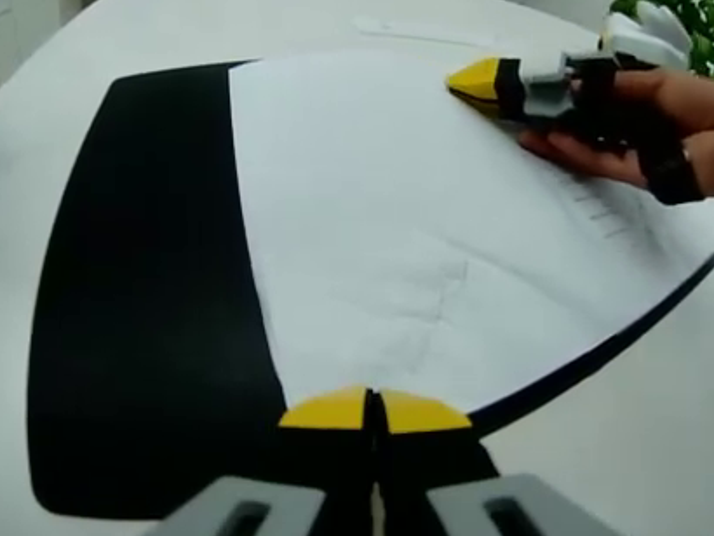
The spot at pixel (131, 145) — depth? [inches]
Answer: 7.6 in
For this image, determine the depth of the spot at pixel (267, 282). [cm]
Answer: 15.1 cm
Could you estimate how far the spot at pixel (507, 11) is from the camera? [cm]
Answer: 72.4 cm
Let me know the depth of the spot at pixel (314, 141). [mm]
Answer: 213 mm
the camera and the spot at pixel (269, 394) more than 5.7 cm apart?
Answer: yep
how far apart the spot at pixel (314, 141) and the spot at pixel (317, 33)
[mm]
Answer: 226 mm
